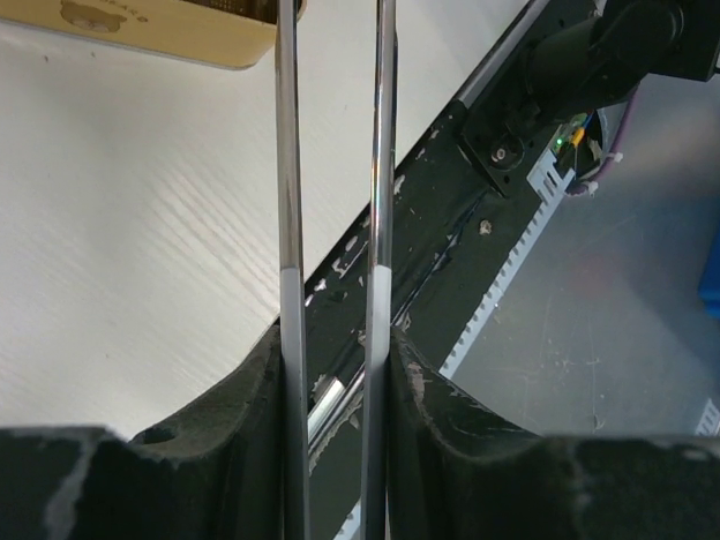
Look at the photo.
Say which is more distant from the camera: the spot at pixel (231,135) or the spot at pixel (569,30). Answer in a sentence. Answer: In this photo, of the spot at pixel (231,135) and the spot at pixel (569,30), the more distant one is the spot at pixel (569,30).
Depth estimate for the spot at pixel (47,493), please. Answer in a sentence. Answer: In this image, the depth of the spot at pixel (47,493) is roughly 0.031 metres.
The spot at pixel (460,106) is how far from the camera? Answer in a sentence. Answer: From the viewpoint of this photo, the spot at pixel (460,106) is 0.364 metres away.
From where this photo was taken, how far away is the spot at pixel (432,320)? Answer in a sentence. Answer: The spot at pixel (432,320) appears at a camera distance of 0.352 metres.
In this picture, how far from the camera is the spot at pixel (674,324)? Answer in a sentence. Answer: The distance between the camera and the spot at pixel (674,324) comes out to 0.528 metres.
